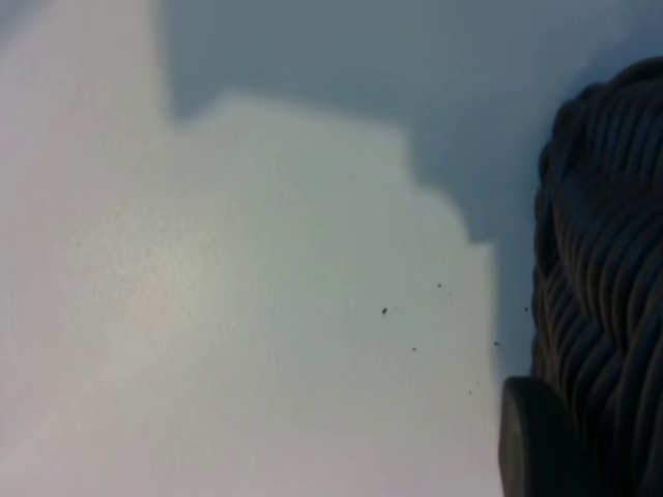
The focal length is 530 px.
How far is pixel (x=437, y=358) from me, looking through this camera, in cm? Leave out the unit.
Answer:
18.2
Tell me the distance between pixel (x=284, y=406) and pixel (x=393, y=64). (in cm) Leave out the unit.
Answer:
11.7
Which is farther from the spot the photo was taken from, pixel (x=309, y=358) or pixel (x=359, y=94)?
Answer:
pixel (x=309, y=358)
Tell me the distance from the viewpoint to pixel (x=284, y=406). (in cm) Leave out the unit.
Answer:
18.5
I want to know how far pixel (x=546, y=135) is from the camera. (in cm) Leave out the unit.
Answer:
15.7
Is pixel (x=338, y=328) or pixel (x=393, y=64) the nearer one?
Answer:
pixel (x=393, y=64)
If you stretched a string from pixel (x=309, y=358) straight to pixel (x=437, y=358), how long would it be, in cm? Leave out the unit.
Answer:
4.3
